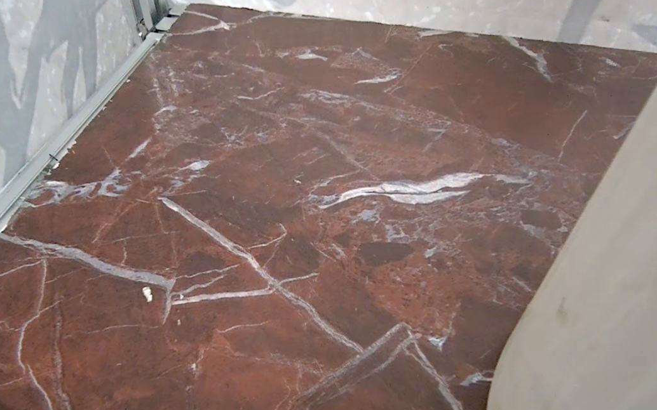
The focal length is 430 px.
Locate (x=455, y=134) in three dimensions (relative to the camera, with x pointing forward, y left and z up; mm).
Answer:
(296, -80, 41)

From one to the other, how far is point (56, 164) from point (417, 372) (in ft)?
0.788

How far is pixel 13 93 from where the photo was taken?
1.020 ft

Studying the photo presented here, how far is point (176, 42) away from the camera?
360 millimetres

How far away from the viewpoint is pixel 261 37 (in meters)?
0.372

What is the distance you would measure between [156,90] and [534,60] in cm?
28.7

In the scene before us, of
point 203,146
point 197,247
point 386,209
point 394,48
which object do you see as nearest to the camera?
point 197,247

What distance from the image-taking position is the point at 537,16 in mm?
398

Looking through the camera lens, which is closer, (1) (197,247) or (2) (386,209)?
(1) (197,247)

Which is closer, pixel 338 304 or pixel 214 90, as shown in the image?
pixel 338 304

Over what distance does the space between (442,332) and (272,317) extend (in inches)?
3.06

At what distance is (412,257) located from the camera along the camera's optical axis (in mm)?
224

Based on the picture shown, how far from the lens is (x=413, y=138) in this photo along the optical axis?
0.956ft

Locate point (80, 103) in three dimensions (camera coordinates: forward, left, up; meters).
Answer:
(0.381, 0.229, 0.086)

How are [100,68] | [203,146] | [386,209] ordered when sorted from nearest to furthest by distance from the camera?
[386,209] → [203,146] → [100,68]

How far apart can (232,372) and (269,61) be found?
0.797 ft

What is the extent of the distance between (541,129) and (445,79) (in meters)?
0.076

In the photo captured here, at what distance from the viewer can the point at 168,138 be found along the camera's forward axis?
27.9 centimetres

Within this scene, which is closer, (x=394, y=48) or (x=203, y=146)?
(x=203, y=146)

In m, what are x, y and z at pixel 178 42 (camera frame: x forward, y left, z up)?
(0.361, 0.126, 0.124)

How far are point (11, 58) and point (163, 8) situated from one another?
0.560 feet

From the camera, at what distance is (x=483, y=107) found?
31.8cm

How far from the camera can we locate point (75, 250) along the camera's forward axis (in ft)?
0.698
